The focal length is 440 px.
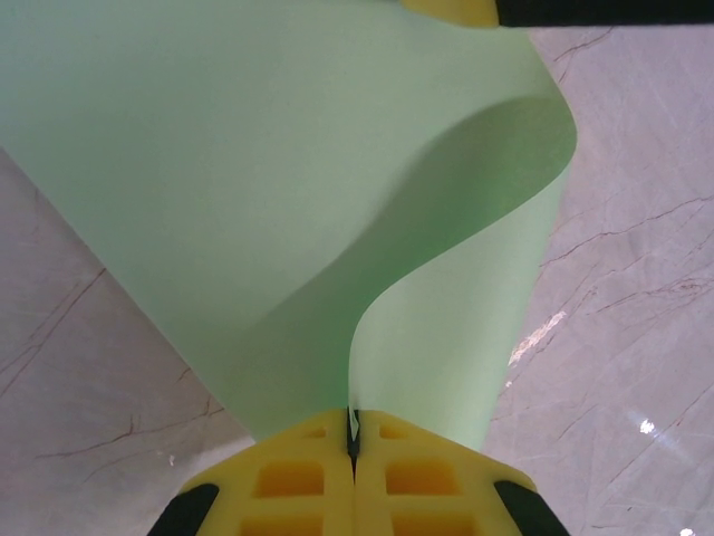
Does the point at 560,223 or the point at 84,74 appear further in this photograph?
the point at 560,223

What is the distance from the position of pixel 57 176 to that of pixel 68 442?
5.1 cm

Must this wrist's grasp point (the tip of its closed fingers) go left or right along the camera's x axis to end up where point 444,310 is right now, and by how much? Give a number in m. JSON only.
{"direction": "right", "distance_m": 0.022}

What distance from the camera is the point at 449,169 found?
0.100 meters

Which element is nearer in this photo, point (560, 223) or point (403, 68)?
point (403, 68)

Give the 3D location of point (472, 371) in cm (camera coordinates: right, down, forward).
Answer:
(3.2, 2.7, 11.5)

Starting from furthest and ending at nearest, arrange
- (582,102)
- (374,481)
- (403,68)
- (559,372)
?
(559,372) → (582,102) → (403,68) → (374,481)

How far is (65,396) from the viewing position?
0.268 ft

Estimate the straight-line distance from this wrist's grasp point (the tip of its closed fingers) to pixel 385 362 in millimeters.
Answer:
19

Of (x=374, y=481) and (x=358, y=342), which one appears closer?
(x=374, y=481)

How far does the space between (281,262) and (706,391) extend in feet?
0.582

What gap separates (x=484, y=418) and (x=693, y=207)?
0.314 feet

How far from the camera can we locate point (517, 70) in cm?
10.0

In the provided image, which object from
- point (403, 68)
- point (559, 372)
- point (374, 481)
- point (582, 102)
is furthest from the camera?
point (559, 372)

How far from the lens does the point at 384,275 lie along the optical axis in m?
0.100

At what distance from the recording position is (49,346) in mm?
79

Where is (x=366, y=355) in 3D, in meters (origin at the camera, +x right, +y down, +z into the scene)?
(0.004, 0.020, 0.103)

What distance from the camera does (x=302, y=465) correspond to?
7.0 centimetres

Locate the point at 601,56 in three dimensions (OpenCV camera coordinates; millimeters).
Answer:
(64, -54, 110)

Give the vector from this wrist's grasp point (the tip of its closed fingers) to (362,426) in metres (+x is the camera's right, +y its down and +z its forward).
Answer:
(0.001, -0.006, -0.012)

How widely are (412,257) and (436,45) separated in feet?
0.150

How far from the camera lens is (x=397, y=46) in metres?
0.089

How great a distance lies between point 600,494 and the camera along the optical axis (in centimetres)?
15.7

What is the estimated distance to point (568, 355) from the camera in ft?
0.436

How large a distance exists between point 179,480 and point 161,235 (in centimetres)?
5.4

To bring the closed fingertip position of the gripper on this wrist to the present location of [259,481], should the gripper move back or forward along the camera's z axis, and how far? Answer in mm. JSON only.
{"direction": "back", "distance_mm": 27}

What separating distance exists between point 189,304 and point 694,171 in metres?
0.152
